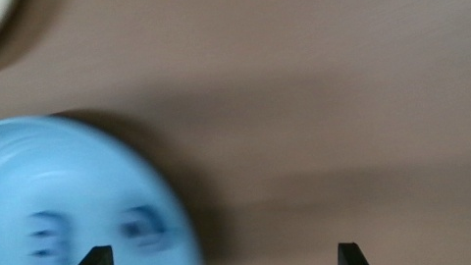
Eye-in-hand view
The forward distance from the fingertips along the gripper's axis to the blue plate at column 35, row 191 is 82 millimeters.
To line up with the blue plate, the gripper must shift left.
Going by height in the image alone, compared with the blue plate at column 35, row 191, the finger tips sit lower.
